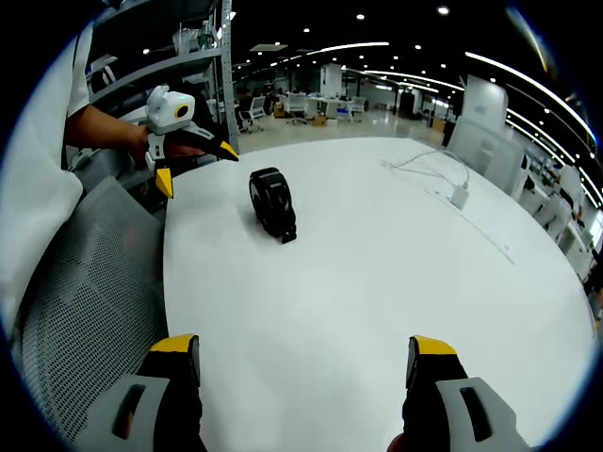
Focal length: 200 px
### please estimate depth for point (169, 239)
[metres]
0.283 m.

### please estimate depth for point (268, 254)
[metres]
0.254 m.

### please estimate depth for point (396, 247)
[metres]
0.262 m.

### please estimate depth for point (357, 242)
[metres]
0.269 m.

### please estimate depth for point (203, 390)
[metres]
0.131 m.

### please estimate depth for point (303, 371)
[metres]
0.154 m.

